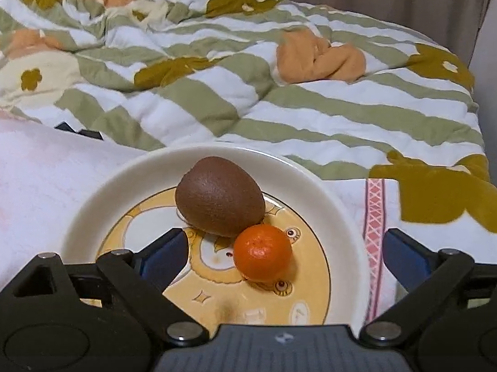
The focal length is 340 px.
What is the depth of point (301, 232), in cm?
23.9
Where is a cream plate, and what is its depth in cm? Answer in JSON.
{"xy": [337, 219], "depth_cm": 22.4}
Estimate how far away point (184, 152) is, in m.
0.254
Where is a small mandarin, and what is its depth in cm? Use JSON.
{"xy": [262, 253], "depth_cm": 19.7}
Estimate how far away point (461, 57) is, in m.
1.093
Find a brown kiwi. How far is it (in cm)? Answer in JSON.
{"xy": [218, 203], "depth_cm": 21.5}
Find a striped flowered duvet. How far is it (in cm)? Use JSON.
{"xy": [233, 87], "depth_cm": 65.0}
